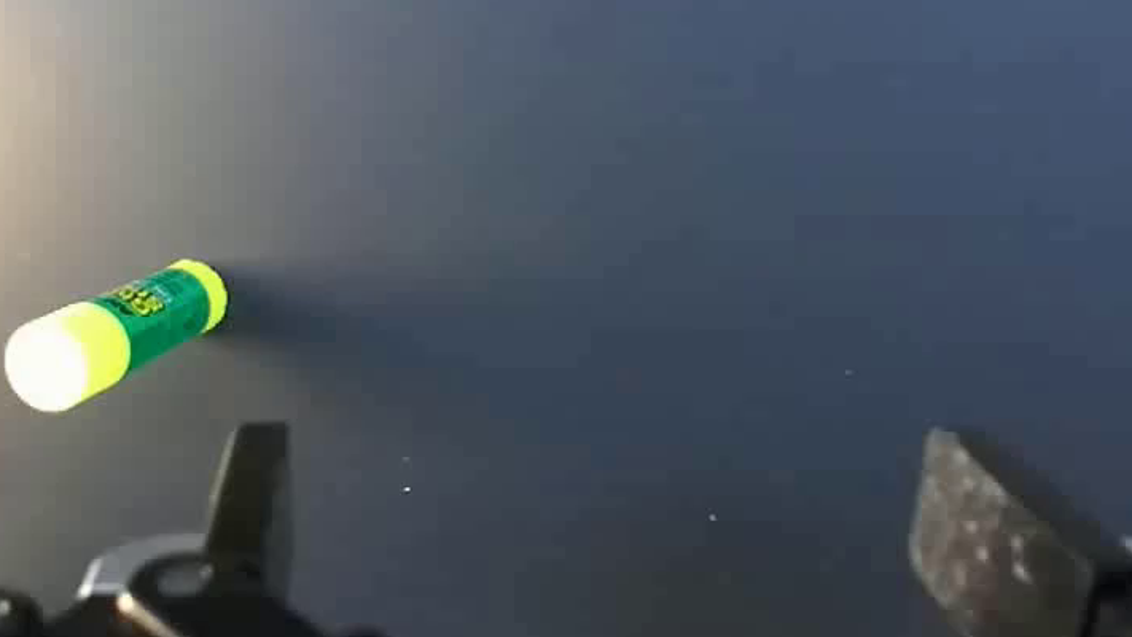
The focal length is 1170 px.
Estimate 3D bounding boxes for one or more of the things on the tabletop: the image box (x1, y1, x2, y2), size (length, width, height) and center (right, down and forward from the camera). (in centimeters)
green glue stick: [5, 260, 228, 412], [3.1, 3.0, 11.5], [-16.1, 0.2, 41.4] cm

